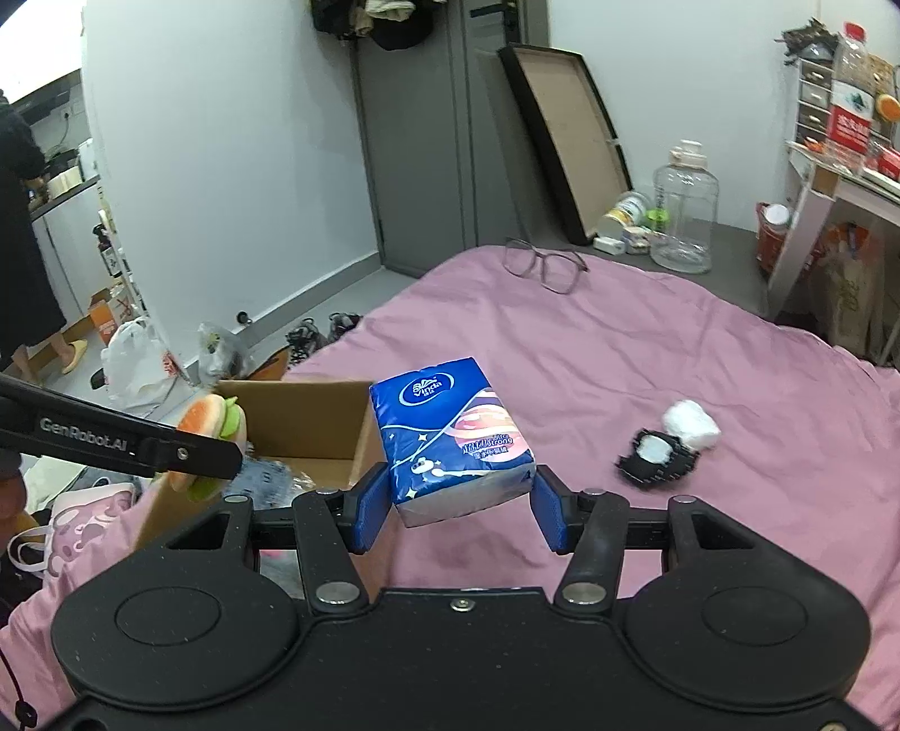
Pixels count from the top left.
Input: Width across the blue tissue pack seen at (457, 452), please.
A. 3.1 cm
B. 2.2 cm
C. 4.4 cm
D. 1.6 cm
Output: C
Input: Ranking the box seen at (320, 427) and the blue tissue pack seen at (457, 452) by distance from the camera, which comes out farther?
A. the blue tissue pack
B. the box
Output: B
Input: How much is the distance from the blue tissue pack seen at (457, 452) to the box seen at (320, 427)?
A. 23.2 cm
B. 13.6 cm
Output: A
